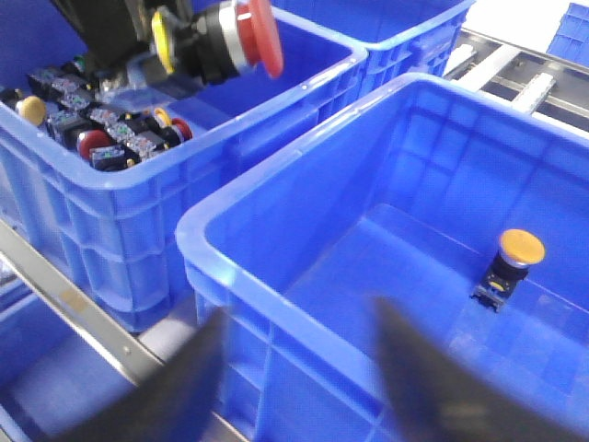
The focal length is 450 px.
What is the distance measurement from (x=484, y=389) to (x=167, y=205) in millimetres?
273

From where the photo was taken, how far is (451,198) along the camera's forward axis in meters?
0.484

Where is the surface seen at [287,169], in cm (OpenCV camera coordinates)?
(-0.3, -2.8, 31.4)

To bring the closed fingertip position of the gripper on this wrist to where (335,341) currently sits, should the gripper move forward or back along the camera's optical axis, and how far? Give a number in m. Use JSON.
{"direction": "forward", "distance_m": 0.098}

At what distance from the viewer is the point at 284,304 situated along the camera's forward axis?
8.85 inches

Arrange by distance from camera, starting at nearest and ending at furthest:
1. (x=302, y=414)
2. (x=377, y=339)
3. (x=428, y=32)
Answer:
(x=377, y=339) < (x=302, y=414) < (x=428, y=32)

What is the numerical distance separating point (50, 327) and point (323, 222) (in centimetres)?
79.6

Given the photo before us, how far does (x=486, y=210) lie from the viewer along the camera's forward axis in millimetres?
466

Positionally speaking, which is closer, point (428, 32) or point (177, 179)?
point (177, 179)

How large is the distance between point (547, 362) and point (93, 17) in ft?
1.438

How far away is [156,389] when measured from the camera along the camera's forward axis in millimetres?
76

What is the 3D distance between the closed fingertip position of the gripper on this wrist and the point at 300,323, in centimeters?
10.4

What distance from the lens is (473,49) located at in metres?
1.048

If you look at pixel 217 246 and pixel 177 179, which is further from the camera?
pixel 177 179

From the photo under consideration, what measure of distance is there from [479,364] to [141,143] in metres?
0.421

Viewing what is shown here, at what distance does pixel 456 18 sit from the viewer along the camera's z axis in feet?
2.104

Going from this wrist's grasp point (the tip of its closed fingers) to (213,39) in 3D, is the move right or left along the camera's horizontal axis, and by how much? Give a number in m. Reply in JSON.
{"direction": "left", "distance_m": 0.034}

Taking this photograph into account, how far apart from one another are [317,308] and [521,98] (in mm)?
696

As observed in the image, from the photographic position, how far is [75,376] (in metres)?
0.973

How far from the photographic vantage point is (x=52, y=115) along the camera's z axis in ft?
1.793

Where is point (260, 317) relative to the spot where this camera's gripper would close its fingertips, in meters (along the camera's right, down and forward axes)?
(-0.019, 0.023, 0.116)

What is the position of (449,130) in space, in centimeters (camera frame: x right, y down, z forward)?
(15.6, -7.9, 45.0)

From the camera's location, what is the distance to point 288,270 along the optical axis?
1.336 ft

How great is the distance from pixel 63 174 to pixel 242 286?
5.58 inches

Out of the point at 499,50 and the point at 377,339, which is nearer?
the point at 377,339

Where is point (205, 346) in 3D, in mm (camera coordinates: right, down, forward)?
(-17, 27, 90)

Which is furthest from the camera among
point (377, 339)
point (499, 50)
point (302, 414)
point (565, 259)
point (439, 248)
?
point (499, 50)
